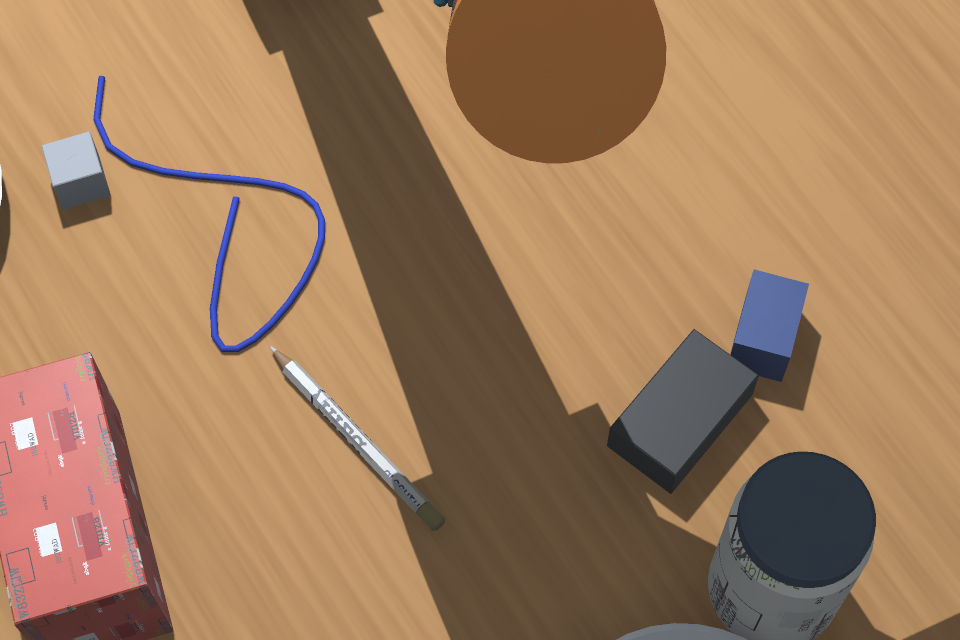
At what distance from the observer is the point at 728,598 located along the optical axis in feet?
2.833

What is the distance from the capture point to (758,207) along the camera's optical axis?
0.997 metres

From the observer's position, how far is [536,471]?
0.934 m

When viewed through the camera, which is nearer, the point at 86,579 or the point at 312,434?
the point at 86,579

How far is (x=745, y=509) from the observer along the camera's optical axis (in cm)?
80.6

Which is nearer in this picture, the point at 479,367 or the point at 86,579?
the point at 86,579

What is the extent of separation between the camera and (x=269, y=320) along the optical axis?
3.170ft

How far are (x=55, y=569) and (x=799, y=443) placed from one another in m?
0.372

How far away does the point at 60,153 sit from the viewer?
98.2 centimetres

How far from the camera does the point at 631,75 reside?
1.733ft

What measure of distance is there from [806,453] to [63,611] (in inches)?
13.27

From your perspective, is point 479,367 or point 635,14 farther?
point 479,367

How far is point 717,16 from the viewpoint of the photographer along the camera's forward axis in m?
1.048

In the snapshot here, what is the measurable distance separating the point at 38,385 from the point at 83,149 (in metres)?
0.165

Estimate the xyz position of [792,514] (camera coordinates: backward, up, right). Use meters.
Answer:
(-0.805, -0.084, 0.136)

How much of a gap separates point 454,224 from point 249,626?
0.241 metres

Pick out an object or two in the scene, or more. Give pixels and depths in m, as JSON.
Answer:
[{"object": "block", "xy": [769, 324], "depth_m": 0.933}, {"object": "cube", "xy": [75, 170], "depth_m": 0.977}]

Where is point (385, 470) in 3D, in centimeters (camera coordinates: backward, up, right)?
(-92.5, -7.5, -4.7)
